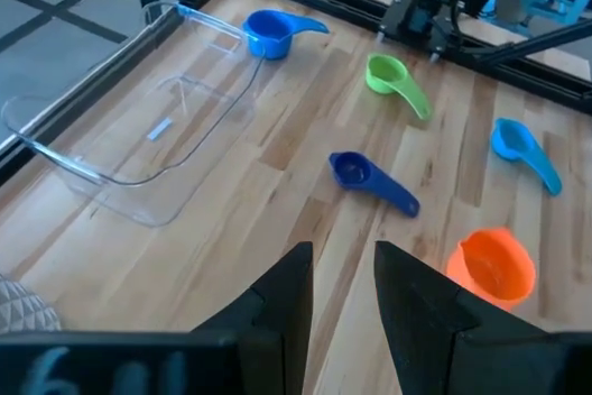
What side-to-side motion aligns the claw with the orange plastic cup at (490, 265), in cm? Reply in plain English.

The side offset from the fingertips to the orange plastic cup at (490, 265) works out to 20.3 centimeters right.

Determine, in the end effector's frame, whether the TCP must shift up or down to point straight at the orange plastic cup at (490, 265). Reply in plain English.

To aim directly at the orange plastic cup at (490, 265), the end effector must shift, in its own frame, down.

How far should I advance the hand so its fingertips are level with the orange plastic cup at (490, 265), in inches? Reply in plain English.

The gripper's remaining advance to be level with the orange plastic cup at (490, 265) is 11.4 inches.

